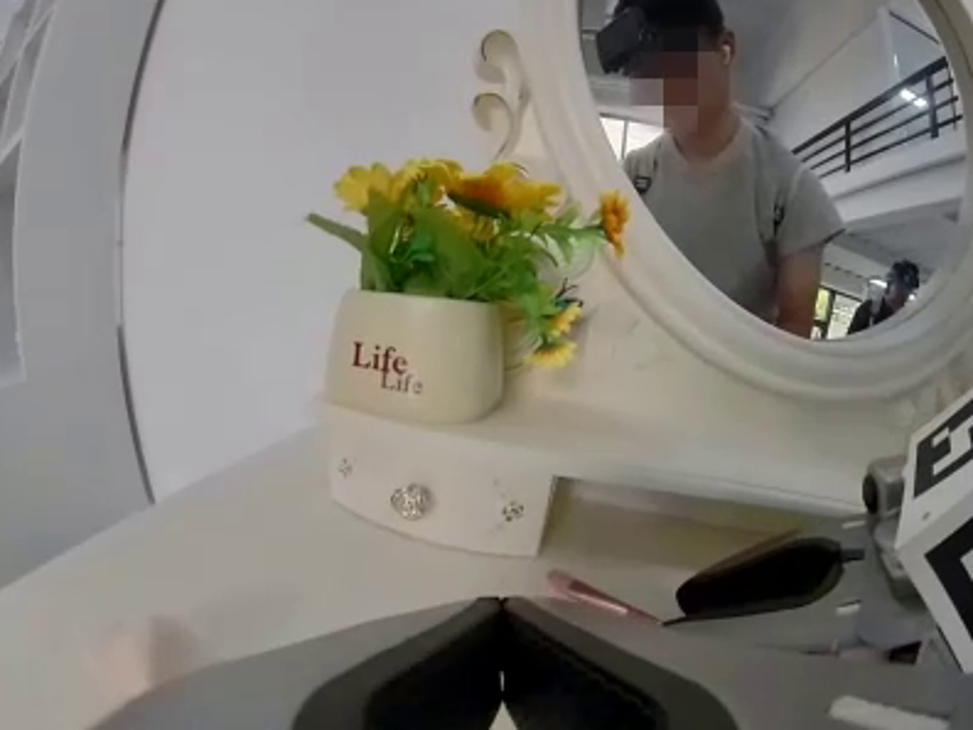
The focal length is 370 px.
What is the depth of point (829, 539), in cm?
15.1
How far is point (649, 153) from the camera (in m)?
0.269
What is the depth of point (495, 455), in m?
0.216
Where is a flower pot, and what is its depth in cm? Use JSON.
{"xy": [409, 357], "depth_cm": 21.5}
